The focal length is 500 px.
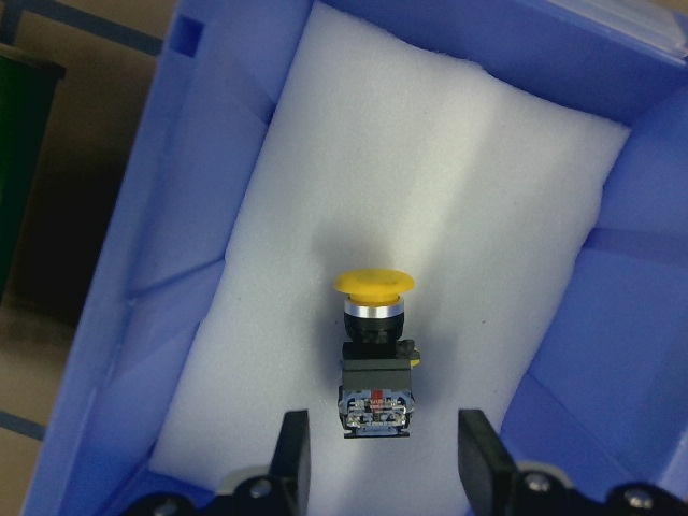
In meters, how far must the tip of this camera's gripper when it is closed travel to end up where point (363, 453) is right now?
0.128

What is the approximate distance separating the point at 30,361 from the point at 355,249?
8.26 inches

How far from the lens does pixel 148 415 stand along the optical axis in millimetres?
235

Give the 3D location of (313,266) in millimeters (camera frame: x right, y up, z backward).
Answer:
(-17, -4, -264)

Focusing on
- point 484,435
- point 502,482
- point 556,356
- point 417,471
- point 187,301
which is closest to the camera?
point 502,482

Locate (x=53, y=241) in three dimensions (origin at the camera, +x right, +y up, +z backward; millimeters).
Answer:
(-171, 10, -291)

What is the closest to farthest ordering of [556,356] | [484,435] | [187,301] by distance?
[484,435]
[187,301]
[556,356]

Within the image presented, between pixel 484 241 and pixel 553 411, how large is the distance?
0.089m

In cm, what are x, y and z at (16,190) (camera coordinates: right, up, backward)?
(-15.0, 3.1, -22.7)

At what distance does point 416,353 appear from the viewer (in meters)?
0.245

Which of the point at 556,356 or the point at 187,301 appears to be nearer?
the point at 187,301

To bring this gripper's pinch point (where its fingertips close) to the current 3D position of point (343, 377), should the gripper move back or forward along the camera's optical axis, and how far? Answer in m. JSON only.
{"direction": "forward", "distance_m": 0.074}

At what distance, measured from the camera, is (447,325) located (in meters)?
0.269

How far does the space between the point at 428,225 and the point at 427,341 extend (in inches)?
2.47

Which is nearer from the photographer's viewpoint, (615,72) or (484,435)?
(484,435)

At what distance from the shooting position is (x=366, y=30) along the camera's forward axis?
0.249m

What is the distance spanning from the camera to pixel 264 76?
21.5cm

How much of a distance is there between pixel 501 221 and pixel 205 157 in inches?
6.13

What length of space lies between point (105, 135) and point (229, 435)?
18.2 centimetres

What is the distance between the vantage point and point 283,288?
26.5 centimetres

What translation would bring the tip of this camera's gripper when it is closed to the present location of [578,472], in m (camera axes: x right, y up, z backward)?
(0.084, -0.031, -0.046)

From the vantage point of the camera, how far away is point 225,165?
0.673 feet

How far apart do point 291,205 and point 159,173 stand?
0.113 metres

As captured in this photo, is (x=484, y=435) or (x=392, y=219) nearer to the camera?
(x=484, y=435)

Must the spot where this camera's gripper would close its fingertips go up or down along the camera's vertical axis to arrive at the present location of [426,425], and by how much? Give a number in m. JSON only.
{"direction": "down", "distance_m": 0.034}

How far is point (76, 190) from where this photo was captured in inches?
11.33

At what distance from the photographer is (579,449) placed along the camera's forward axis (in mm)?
210
